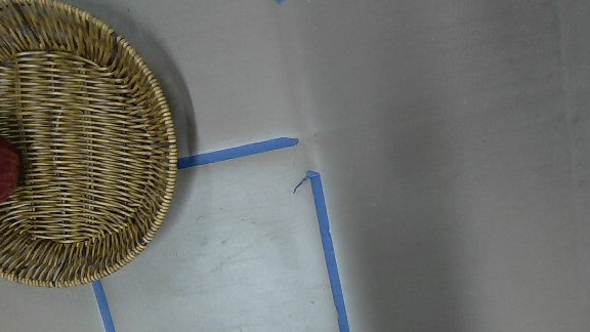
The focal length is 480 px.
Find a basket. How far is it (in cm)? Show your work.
Pixel: (76, 100)
Opposite edges: (82, 11), (82, 283)
Apparent size = 283 − 11 = 272 px
True size ≈ 23.6 cm
Depth = focal length × true size ÷ apparent size = 480 × 23.6 ÷ 272 = 41.6 cm
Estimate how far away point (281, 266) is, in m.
0.478
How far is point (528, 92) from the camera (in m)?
0.432
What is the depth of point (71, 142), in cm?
45.0
